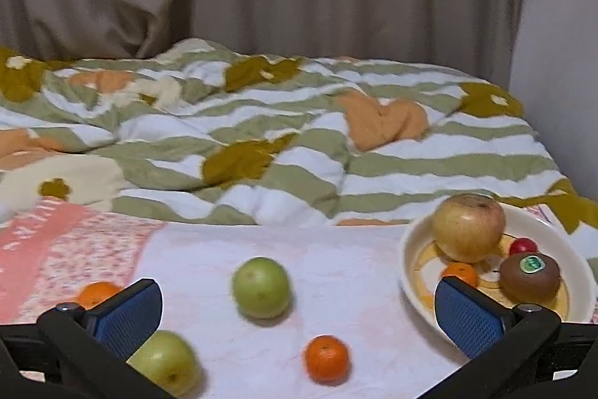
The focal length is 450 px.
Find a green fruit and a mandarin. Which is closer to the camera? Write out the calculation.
Green fruit: pixel (260, 288), depth ≈ 36.5 cm
Mandarin: pixel (328, 358), depth ≈ 32.1 cm
Compare the depths: 32.1 < 36.5
Closer: mandarin
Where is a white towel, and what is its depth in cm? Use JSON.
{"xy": [359, 273], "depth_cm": 42.8}
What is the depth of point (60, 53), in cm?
135.9
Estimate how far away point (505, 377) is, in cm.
7.0
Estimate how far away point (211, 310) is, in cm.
39.0
